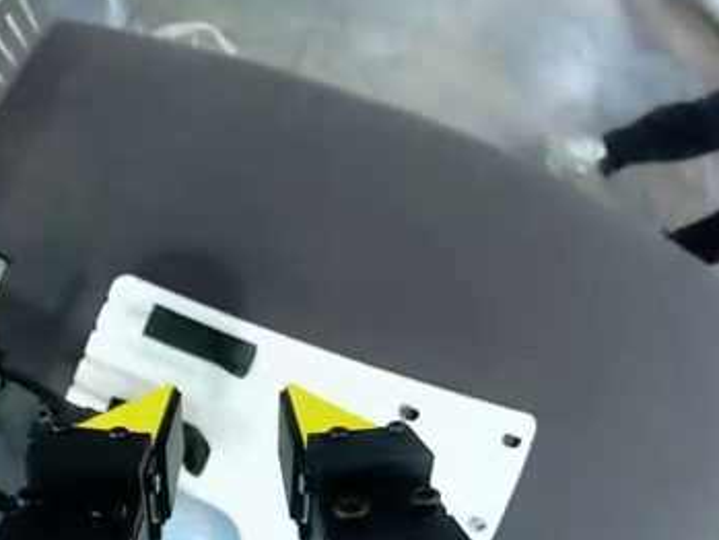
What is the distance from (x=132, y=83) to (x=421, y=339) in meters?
0.274

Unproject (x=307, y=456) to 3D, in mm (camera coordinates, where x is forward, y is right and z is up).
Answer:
(82, -9, -38)

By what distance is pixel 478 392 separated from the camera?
0.273m

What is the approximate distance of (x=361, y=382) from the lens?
0.255m

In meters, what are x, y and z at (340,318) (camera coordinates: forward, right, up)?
(0.266, -0.011, -0.029)

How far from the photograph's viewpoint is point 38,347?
222 millimetres

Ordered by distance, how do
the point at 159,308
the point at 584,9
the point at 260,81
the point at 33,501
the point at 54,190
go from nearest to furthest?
1. the point at 33,501
2. the point at 159,308
3. the point at 54,190
4. the point at 260,81
5. the point at 584,9

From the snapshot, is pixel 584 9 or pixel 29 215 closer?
pixel 29 215

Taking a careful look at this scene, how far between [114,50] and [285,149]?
0.553ft

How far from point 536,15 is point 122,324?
5.699 ft

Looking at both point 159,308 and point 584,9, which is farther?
point 584,9

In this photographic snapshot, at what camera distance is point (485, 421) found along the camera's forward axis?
0.866 ft

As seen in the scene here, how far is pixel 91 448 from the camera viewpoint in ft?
0.231

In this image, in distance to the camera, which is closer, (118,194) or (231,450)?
(231,450)

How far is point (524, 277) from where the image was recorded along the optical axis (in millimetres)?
297

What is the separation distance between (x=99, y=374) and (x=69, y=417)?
139mm

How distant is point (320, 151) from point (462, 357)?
0.544 ft

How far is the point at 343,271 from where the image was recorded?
0.894 feet

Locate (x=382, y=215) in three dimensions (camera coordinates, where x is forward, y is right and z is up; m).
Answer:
(0.286, 0.015, 0.035)

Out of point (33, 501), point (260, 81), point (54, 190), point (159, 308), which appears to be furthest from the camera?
point (260, 81)

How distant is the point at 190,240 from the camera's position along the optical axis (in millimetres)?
257

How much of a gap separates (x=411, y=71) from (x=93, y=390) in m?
1.234

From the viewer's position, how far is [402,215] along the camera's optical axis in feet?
0.948
